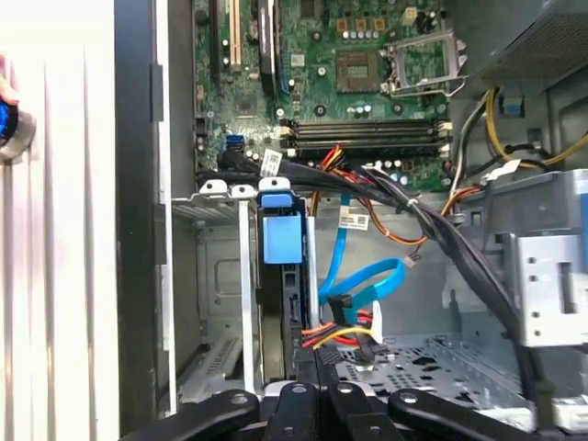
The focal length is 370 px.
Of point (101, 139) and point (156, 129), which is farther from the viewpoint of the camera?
point (101, 139)

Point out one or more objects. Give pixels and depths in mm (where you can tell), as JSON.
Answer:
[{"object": "disk", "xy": [277, 312], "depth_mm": 207}, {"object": "flat blue cable", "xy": [368, 276]}]

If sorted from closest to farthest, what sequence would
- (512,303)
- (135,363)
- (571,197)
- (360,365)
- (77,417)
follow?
(135,363) → (571,197) → (512,303) → (360,365) → (77,417)

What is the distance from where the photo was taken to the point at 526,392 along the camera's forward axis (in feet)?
0.707

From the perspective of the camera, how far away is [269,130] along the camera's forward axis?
0.349 meters

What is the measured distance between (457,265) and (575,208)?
0.245ft

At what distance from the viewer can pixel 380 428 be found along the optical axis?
8.8cm

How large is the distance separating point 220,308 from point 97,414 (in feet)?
0.525

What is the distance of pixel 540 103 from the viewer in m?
0.366

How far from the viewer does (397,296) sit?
35.9 centimetres

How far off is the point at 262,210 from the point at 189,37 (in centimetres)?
23.4

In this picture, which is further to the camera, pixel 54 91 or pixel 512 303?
pixel 54 91

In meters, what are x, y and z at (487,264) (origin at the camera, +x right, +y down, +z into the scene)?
(0.137, 0.028, 0.254)

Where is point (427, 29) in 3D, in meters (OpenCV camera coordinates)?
(0.134, -0.192, 0.357)

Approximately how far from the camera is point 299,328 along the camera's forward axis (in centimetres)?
20.6

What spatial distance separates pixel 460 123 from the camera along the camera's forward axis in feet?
1.187

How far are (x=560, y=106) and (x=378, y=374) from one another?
0.313 meters

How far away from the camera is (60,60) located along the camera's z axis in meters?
0.368
